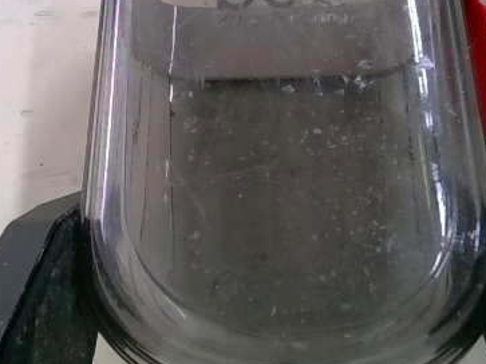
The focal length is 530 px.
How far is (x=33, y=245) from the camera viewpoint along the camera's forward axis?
7.2 centimetres

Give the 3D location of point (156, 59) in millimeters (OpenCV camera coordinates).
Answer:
(-14, -21, 87)

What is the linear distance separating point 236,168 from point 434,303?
0.035 metres

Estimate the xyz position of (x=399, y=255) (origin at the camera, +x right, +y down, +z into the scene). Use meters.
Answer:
(0.023, 0.010, 0.077)

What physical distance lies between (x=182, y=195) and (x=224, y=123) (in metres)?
0.014

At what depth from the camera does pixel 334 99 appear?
0.277 ft

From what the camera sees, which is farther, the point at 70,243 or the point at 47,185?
the point at 47,185

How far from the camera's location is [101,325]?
83 mm

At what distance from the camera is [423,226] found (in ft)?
0.254

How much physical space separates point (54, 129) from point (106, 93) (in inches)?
1.50

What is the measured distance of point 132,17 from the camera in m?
0.089

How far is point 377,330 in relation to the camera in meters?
0.076

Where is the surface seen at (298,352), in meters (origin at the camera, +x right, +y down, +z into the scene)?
(0.008, 0.024, 0.076)

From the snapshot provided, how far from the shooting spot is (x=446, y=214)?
0.255ft

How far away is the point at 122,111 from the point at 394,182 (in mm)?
44

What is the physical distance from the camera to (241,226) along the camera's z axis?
0.080 meters

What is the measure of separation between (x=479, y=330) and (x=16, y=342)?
0.064 m

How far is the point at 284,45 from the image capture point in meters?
0.087

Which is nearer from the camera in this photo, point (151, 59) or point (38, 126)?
point (151, 59)

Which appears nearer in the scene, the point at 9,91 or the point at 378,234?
the point at 378,234
